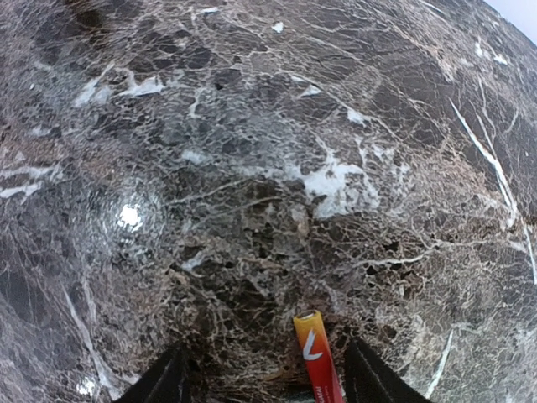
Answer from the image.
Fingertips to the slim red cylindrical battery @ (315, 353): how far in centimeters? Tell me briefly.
Measured from the fingertips, the slim red cylindrical battery @ (315, 353) is 1.7 cm away.
